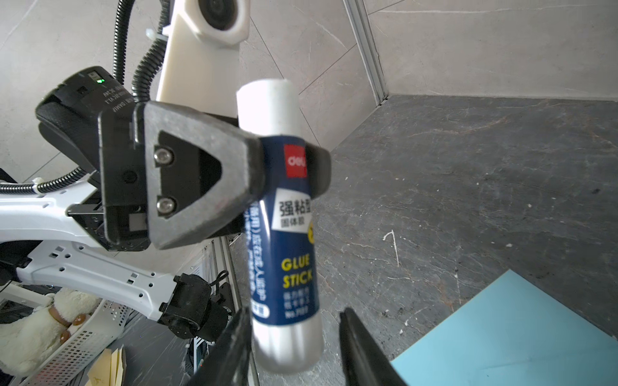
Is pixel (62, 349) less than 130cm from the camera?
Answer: yep
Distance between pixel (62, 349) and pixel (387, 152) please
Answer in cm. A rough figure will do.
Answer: I get 100cm.
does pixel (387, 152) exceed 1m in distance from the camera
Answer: nope
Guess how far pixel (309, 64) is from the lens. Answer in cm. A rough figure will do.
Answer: Looks like 66cm.
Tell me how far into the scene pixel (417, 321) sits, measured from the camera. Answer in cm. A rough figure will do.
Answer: Close to 29cm.
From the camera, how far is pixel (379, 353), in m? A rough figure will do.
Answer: 0.07m, roughly.
